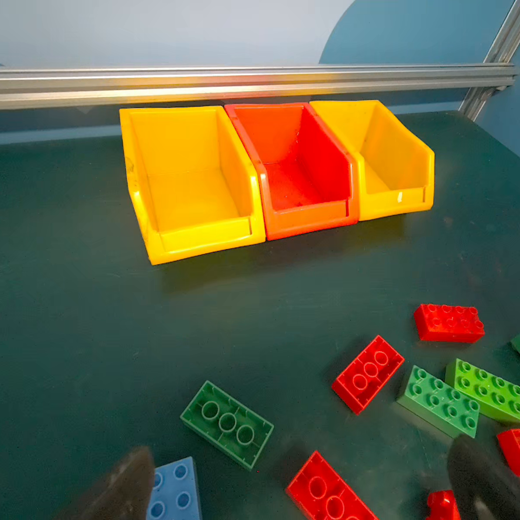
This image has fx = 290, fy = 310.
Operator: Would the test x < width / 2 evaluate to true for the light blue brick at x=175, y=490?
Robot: yes
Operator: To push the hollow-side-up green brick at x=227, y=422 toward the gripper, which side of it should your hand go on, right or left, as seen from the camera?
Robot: left
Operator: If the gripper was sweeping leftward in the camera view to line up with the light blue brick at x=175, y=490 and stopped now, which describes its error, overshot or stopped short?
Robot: stopped short
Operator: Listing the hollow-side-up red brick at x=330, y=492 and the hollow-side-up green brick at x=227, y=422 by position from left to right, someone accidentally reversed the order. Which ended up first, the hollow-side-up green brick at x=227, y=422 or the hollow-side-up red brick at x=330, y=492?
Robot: the hollow-side-up red brick
